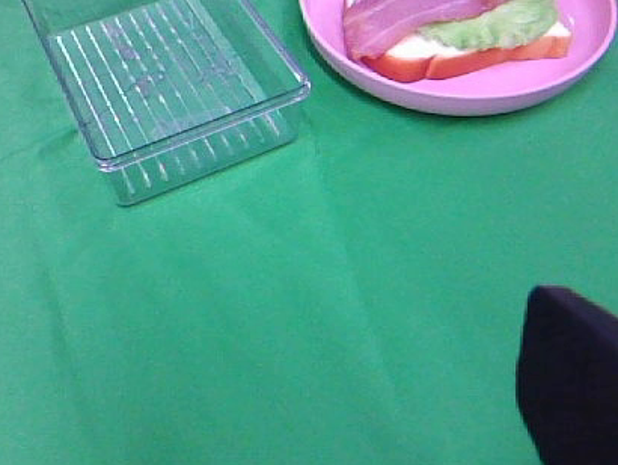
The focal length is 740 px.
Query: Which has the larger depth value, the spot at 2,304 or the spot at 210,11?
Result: The spot at 210,11
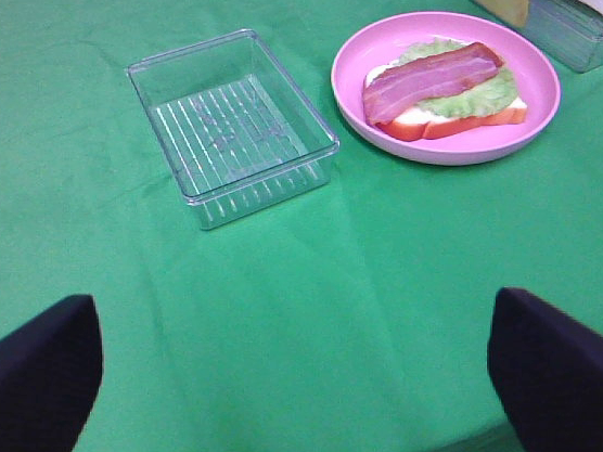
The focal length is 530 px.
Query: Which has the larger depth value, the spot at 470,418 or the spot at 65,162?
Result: The spot at 65,162
